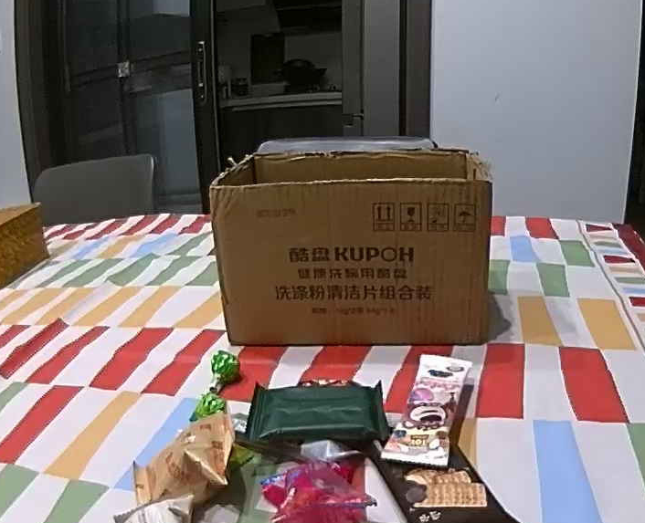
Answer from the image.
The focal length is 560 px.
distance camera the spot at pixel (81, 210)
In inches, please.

44.9 in.

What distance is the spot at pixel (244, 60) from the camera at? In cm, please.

404.5 cm.

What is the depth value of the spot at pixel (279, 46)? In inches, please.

155.3 in.

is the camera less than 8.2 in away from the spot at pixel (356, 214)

No.

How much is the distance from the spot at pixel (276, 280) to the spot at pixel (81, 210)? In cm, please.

82.5 cm.

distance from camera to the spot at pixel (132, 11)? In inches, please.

73.3 in.

